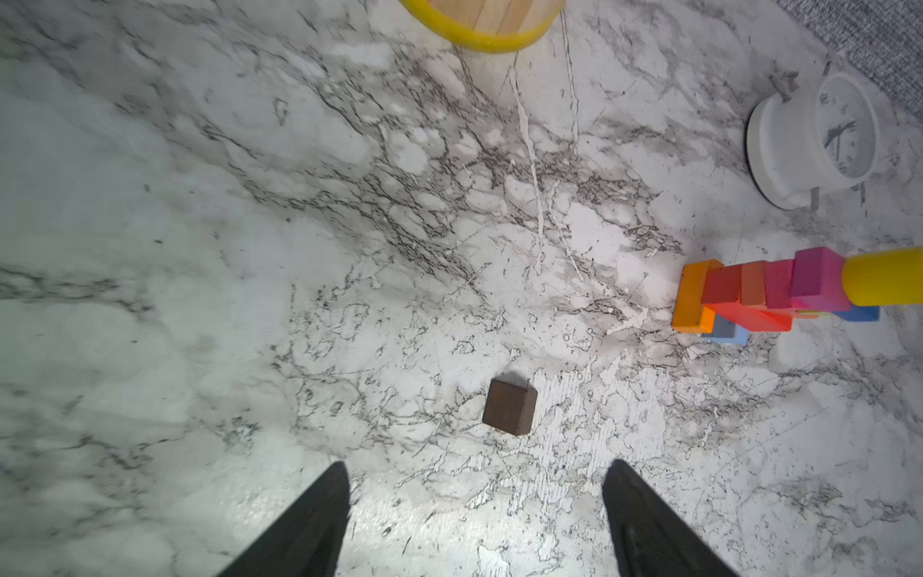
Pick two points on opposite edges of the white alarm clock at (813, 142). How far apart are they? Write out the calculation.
Physical size: about 9.5 cm
Opposite edges: (795, 91), (830, 190)
Size in the image = sqrt((830 - 795)^2 + (190 - 91)^2) = 105 px
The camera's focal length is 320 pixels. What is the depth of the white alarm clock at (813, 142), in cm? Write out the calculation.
Distance from the camera = focal length * physical size / size in the image = 320 * 9.5 / 105 = 29.0 cm
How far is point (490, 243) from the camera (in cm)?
24.2
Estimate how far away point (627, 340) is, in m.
0.27
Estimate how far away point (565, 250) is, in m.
0.26
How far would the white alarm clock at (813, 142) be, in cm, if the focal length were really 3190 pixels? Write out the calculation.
Distance from the camera = focal length * physical size / size in the image = 3190 * 9.5 / 105 = 288.6 cm
